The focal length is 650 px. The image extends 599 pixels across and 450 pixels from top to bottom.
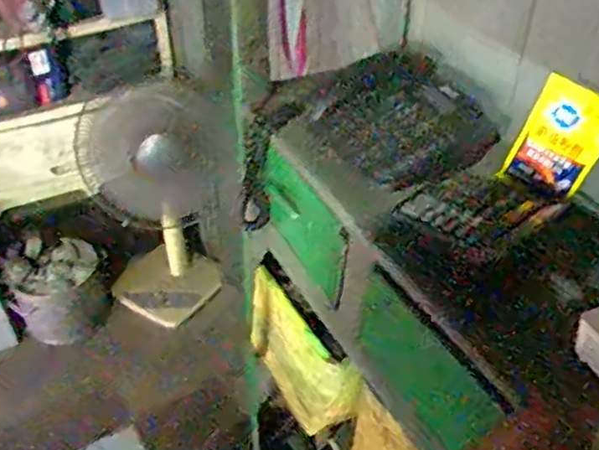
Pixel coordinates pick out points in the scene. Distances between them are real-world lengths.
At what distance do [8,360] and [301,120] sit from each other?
158.2 centimetres

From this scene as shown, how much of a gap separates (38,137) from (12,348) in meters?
0.66

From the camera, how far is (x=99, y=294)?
2092mm

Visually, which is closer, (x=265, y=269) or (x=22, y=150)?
(x=265, y=269)

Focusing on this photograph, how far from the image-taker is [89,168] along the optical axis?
2000mm

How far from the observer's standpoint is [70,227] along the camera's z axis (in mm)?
2016

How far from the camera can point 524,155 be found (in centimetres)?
72.5

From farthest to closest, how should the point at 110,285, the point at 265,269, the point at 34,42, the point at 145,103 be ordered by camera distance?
the point at 110,285
the point at 145,103
the point at 34,42
the point at 265,269

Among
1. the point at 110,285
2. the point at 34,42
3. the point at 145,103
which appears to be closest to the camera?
the point at 34,42

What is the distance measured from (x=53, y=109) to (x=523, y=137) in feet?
4.93

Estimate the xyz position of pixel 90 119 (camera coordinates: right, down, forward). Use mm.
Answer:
(-592, -299, 1852)

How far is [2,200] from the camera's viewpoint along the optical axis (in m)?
1.97

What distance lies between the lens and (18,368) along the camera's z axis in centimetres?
200.7

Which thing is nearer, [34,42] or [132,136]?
[34,42]

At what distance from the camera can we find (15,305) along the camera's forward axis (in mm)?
1955

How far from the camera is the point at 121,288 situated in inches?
80.95

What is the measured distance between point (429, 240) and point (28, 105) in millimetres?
1525

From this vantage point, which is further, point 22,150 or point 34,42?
point 22,150

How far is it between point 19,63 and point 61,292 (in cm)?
70.3

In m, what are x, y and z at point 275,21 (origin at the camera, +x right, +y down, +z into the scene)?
(-0.030, -0.257, 0.823)

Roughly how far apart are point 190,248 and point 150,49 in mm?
607

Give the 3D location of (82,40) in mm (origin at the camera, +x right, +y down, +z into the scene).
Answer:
(-579, -491, 1748)

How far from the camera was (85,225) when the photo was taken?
203.7cm
